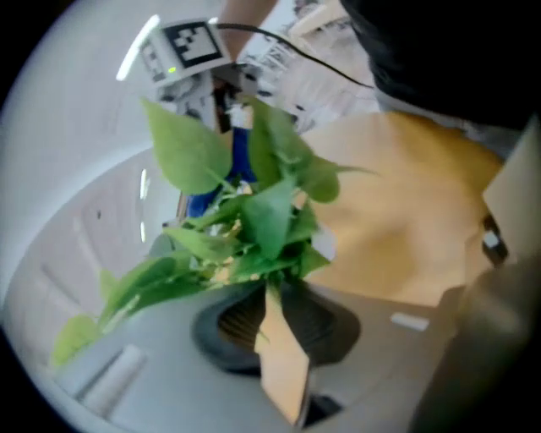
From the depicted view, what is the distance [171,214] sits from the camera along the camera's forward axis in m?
5.209

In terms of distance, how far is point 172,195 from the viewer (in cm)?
509.0
